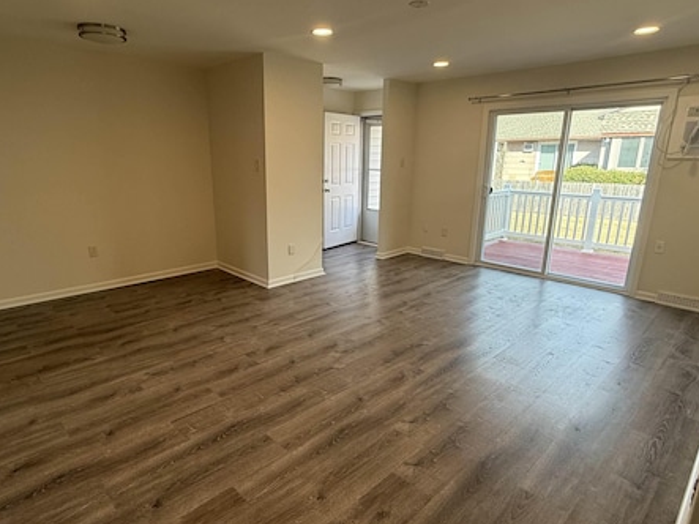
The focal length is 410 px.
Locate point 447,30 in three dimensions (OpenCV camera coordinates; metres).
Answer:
(0.74, -1.77, 3.25)

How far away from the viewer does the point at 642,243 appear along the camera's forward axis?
4272 mm

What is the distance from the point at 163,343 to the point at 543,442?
2632 mm

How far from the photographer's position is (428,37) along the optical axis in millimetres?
3419

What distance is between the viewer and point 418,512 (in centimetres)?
172

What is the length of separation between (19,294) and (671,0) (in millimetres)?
5579

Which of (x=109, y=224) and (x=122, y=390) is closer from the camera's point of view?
(x=122, y=390)

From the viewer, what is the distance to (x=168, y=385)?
254 cm

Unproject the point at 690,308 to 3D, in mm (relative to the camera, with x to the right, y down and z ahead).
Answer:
(3195, 445, 4085)

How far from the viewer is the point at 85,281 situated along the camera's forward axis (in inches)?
162

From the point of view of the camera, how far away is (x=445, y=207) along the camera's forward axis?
18.6 ft

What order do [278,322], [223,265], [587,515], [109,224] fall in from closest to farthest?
[587,515], [278,322], [109,224], [223,265]

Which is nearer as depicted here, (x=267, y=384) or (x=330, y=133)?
(x=267, y=384)

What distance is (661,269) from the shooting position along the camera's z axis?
13.8 feet

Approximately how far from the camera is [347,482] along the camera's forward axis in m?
1.85

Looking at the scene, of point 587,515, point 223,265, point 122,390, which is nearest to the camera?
point 587,515

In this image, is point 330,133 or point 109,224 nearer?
point 109,224

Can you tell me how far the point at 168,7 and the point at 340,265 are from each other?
345cm

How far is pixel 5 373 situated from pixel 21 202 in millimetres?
1782

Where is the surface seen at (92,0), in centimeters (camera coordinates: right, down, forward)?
(-164, -165, 255)

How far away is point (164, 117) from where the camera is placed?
14.4 feet

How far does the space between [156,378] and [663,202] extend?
467 cm

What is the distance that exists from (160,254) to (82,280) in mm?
830
